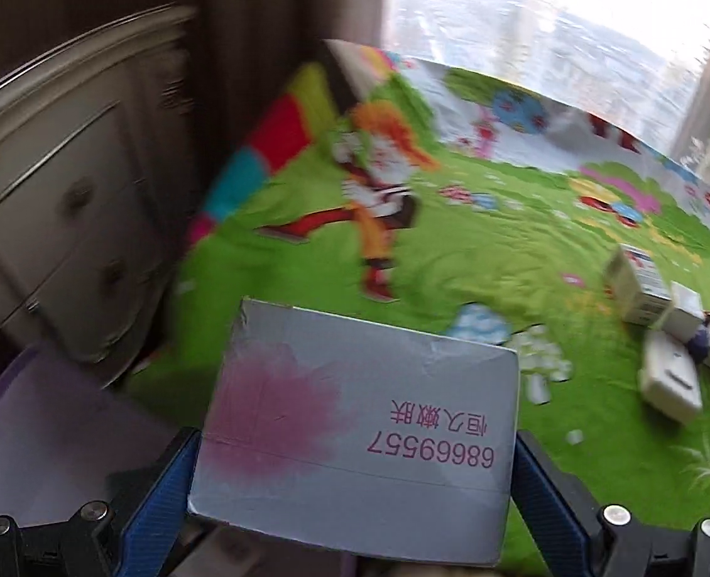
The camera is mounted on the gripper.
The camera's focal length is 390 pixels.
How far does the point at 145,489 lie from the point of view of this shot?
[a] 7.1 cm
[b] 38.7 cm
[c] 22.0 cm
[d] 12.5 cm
[a] 7.1 cm

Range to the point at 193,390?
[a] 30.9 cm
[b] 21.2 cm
[b] 21.2 cm

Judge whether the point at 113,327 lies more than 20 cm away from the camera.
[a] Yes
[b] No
[a] Yes

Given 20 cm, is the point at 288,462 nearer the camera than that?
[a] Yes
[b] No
[a] Yes

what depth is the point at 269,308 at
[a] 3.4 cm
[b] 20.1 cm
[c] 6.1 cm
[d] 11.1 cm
[d] 11.1 cm

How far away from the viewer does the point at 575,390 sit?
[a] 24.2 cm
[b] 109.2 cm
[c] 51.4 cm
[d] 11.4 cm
[a] 24.2 cm

